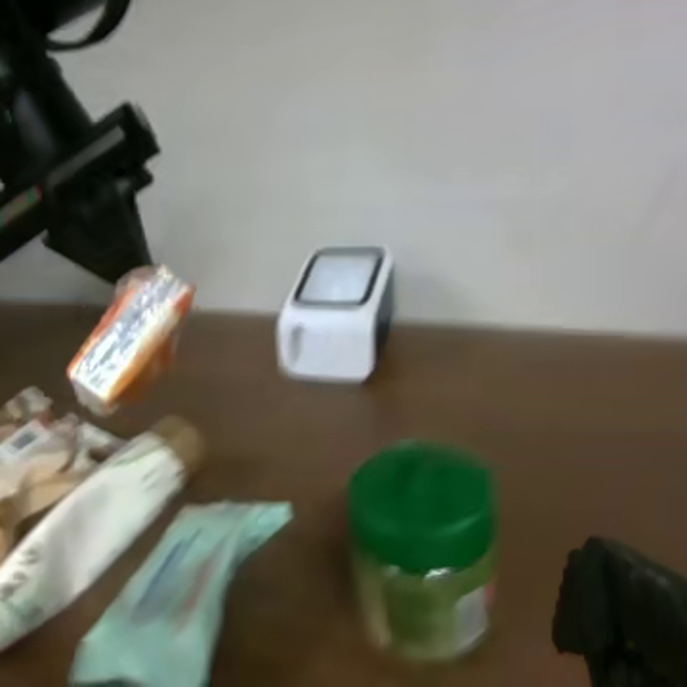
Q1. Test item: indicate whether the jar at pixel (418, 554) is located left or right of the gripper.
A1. Right.

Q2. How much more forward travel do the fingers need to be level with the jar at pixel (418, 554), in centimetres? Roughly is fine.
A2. About 13 centimetres.

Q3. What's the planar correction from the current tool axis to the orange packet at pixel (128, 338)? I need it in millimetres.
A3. The gripper should go 62 millimetres left and 53 millimetres down.

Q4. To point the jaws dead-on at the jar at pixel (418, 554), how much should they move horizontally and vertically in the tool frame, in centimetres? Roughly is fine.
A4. To line the gripper up with the jar at pixel (418, 554) in its own frame, it should move 7 centimetres right and 12 centimetres down.

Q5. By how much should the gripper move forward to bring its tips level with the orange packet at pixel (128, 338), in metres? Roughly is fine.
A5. Approximately 0.20 metres.

